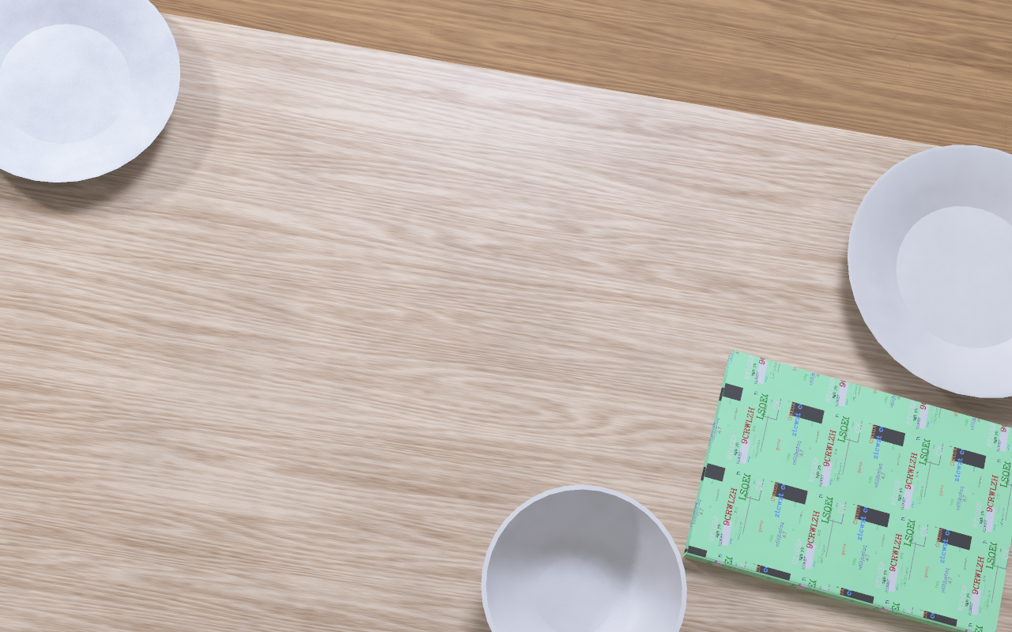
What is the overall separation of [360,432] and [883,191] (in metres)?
0.395

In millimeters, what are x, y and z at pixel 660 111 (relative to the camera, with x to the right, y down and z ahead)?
(108, -142, 1263)

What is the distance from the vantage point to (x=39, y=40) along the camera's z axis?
4.009 feet

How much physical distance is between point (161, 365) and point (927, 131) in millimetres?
1098

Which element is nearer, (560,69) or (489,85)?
(489,85)

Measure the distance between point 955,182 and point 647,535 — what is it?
0.342m

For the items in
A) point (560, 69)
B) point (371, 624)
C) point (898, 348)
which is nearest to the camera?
point (371, 624)

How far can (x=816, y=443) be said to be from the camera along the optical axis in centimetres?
119.2

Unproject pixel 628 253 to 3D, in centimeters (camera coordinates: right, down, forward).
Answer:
(8.3, -4.3, 123.0)

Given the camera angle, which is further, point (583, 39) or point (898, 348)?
point (583, 39)

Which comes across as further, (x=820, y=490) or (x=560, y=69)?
(x=560, y=69)

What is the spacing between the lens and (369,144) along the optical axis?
123.1cm

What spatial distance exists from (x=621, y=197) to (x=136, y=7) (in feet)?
1.157

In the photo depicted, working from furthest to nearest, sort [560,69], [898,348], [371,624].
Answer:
[560,69], [898,348], [371,624]

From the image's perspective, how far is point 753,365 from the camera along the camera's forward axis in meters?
1.203

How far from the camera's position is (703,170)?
1.254 metres

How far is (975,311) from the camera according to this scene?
124.1cm

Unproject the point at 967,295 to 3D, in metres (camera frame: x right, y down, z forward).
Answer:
(0.317, -0.014, 1.244)

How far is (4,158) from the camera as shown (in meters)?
1.181

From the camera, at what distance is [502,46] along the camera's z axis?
6.456ft

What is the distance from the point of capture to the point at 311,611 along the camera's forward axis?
1136 millimetres

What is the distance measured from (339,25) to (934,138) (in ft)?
2.173
